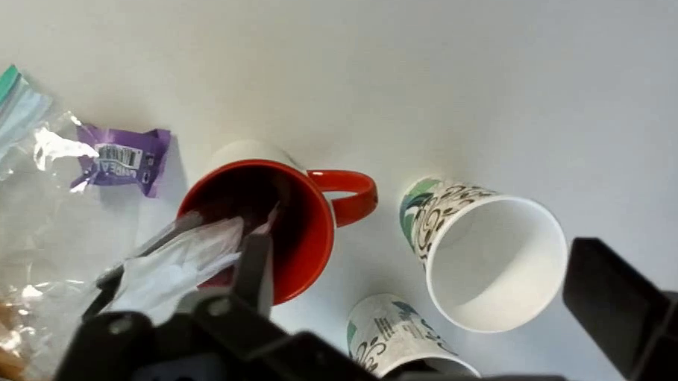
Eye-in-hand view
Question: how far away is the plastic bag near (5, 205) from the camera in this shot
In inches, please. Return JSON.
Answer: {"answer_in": 14.6}

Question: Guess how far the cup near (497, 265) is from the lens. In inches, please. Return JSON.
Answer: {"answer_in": 15.0}

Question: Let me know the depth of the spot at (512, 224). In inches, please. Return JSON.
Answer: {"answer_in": 14.4}

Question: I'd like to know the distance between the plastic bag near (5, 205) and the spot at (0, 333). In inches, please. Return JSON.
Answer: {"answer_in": 3.6}

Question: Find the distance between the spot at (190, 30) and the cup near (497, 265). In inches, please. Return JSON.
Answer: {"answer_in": 10.4}

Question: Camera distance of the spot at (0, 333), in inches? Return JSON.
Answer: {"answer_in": 14.8}

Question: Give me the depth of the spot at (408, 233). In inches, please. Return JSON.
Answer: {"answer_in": 15.7}

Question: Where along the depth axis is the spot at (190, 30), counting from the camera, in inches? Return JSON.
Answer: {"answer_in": 14.5}

